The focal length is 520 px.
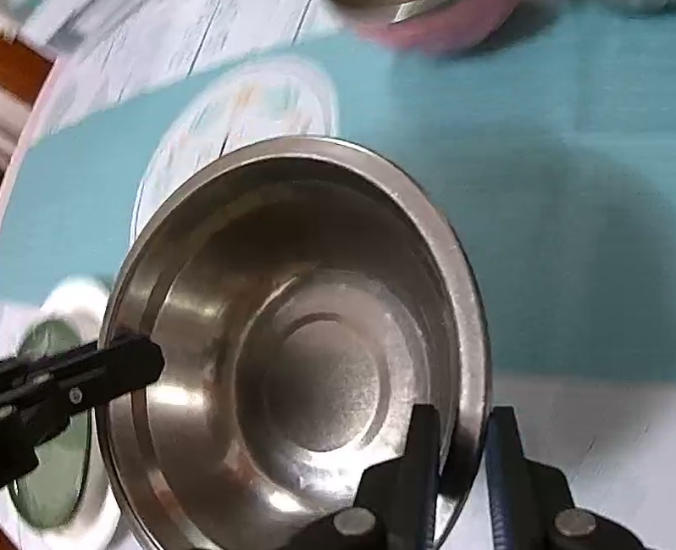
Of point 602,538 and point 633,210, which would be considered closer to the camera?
point 602,538

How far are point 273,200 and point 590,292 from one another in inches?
5.47

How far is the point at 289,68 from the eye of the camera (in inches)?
14.31

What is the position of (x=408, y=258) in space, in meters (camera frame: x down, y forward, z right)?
(-0.005, 0.156, 0.021)

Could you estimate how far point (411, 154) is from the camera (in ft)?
0.915

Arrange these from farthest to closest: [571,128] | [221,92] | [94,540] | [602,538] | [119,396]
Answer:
[221,92] > [94,540] > [571,128] > [119,396] > [602,538]

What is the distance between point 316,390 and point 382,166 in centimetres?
8.4

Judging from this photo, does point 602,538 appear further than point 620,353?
No

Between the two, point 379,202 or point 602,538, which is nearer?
point 602,538

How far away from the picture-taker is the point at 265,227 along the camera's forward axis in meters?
0.184

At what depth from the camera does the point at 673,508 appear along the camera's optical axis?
160 mm

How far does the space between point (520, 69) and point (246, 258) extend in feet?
0.600

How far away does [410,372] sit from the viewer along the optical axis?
16.3cm

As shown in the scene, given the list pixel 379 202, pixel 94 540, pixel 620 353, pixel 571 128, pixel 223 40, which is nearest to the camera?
pixel 379 202

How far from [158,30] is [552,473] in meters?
0.597

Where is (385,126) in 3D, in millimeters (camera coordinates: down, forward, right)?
(-87, 296, 25)

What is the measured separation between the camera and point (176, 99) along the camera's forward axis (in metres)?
0.439

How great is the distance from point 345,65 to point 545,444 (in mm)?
266

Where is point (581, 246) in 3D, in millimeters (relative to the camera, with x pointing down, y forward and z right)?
(-13, 214, 108)

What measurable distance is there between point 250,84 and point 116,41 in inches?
13.79

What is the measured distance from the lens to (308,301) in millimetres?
187

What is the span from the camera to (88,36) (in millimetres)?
621

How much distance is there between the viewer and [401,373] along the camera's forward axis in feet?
0.541
